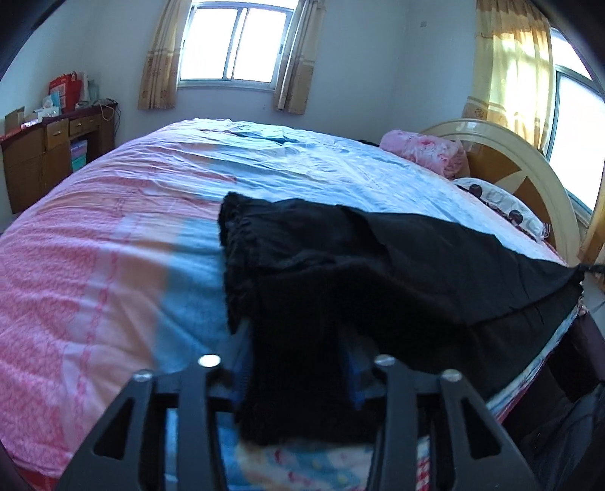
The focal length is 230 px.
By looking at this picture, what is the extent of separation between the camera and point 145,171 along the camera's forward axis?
0.865 feet

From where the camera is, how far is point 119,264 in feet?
0.463

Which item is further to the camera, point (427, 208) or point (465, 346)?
point (427, 208)

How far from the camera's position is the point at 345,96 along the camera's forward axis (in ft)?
6.306

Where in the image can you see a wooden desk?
[49, 147]

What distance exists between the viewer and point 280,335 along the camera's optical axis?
0.308ft

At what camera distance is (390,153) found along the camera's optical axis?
124.7 cm

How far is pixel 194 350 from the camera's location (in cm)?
12.5

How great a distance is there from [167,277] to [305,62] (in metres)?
2.309

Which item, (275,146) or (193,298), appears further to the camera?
(275,146)

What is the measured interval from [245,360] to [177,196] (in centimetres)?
23.1

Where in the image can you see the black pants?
(397, 264)

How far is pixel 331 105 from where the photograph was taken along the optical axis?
1962 mm

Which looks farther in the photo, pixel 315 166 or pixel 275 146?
pixel 275 146

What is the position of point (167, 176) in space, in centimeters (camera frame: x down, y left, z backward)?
(-11.1, 17.6, -26.8)

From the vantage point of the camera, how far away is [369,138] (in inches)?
88.47

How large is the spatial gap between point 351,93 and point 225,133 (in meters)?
1.975

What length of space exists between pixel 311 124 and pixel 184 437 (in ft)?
8.039

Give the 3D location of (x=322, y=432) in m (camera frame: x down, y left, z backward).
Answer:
(0.089, -0.014, -0.093)
